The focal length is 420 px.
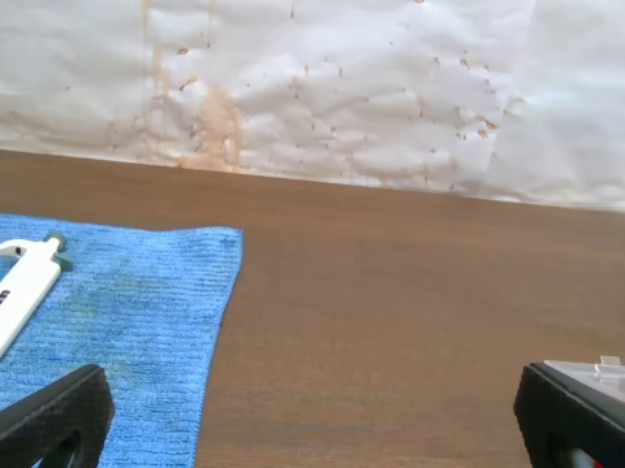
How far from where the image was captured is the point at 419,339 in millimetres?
357

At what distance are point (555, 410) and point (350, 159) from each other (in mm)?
549

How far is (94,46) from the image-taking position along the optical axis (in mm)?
539

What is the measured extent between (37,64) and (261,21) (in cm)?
30.3

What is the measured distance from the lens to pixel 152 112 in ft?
1.89

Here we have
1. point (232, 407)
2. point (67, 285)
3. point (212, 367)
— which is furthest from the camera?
point (67, 285)

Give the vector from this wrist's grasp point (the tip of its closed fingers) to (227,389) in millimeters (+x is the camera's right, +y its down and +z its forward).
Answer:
(-58, 72, 195)

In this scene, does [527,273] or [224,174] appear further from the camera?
[224,174]

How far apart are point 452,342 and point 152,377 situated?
0.24 meters

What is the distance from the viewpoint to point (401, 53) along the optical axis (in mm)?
545

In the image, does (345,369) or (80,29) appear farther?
(80,29)

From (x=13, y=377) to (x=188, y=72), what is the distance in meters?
0.42

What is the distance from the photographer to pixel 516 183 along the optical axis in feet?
2.05

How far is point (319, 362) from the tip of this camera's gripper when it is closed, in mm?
235

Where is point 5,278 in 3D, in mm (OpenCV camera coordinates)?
(-242, 35, 325)

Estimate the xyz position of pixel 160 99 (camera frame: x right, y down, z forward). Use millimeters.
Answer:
(-206, -183, 569)

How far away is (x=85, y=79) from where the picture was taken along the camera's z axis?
0.56m

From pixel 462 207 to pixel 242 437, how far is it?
450 mm

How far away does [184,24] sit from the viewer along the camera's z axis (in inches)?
20.81

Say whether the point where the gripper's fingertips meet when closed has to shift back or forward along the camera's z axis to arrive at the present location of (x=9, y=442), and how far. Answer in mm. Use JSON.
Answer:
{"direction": "back", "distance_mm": 27}

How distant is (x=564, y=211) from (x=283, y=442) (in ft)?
1.83

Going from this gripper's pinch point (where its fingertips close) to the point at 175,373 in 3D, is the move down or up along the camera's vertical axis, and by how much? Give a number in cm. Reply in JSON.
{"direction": "down", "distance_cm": 6.2}

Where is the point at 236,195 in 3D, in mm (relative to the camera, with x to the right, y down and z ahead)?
(-100, -50, 550)

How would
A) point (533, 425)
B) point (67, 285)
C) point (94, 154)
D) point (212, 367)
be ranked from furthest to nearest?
point (94, 154)
point (67, 285)
point (212, 367)
point (533, 425)

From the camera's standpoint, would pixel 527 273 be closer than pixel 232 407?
No

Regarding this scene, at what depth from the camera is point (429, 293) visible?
41.5 cm

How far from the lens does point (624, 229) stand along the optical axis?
0.59m
